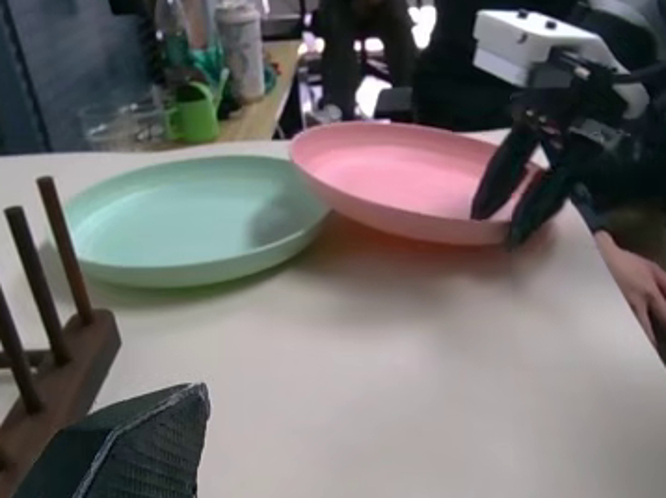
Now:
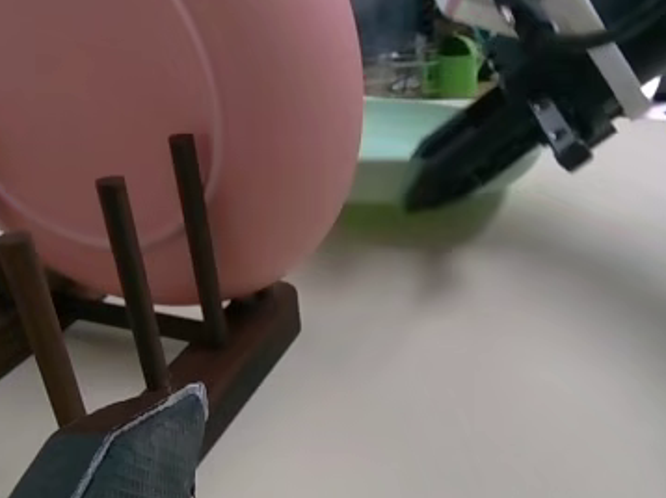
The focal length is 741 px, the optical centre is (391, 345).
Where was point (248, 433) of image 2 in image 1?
hidden
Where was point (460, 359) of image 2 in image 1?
[250, 339]
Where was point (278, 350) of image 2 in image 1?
[105, 365]
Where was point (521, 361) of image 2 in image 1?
[295, 332]
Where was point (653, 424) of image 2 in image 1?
[390, 352]
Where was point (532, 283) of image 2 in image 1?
[293, 278]
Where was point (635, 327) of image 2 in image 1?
[371, 294]
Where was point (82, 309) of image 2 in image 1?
out of view
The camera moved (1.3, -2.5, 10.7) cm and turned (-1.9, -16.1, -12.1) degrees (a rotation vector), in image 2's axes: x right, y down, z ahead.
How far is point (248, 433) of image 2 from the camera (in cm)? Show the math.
Same point in image 1: hidden, so can't triangulate
Depth ≈ 25.4 cm
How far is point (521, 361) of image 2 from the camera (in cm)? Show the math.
Same point in image 1: (295, 332)
Lens distortion: small
Without the rotation = (295, 332) rotated by (1.9, 16.1, 12.1) degrees = (511, 309)
Shift in y = 309 − 361 = -52 px
Pixels from centre = 309 − 345 = -36 px
Depth = (focal length × move down − pixels from centre × move ahead) ÷ shift = (741 × (-2.5) − (-36) × 10.7) ÷ (-52) = (-1852.5 − (-385.2)) ÷ (-52) = -1467.3 ÷ (-52) = 28.2 cm
